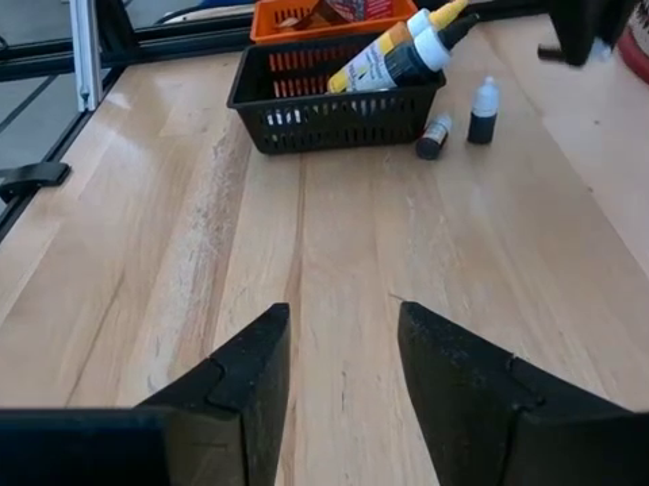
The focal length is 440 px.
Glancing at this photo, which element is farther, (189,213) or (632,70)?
(632,70)

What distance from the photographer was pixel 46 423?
0.111 ft

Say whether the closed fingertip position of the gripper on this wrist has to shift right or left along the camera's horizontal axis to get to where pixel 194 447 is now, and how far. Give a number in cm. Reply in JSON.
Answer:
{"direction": "left", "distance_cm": 1.7}

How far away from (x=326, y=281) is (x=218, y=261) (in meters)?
0.075

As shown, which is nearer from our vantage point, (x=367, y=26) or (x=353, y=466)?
(x=353, y=466)

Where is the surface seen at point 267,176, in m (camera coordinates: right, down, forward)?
(-0.046, -0.053, 0.348)

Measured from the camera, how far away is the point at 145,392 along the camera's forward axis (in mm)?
223

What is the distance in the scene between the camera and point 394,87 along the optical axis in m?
0.315

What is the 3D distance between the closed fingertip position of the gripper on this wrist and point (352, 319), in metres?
0.137

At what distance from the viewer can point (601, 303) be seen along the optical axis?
9.32 inches

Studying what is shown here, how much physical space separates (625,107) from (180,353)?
0.383 metres

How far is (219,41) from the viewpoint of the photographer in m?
0.532

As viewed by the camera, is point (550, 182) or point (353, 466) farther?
point (550, 182)

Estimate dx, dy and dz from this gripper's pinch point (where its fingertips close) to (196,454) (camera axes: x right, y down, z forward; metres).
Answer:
(-0.017, 0.001, -0.069)

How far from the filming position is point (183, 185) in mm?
351

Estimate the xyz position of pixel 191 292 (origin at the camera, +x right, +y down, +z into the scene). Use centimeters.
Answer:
(-8.3, 3.1, 26.9)

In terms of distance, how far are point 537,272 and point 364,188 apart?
0.128 meters

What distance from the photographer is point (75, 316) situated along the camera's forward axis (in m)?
0.264

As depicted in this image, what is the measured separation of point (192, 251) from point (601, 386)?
0.241 metres

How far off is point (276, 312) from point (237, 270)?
0.609 feet

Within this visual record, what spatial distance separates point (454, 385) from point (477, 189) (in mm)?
255

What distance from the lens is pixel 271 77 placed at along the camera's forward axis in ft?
1.363

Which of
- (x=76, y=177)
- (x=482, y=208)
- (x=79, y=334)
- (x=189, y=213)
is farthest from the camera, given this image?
(x=76, y=177)

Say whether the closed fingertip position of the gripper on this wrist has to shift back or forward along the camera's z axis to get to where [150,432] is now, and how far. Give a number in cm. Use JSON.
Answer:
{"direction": "back", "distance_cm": 7.5}

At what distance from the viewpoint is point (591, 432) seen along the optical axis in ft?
0.152

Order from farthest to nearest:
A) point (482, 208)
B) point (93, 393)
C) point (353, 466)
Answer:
point (482, 208), point (93, 393), point (353, 466)

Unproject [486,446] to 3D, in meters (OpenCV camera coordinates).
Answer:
(0.024, 0.031, 0.067)
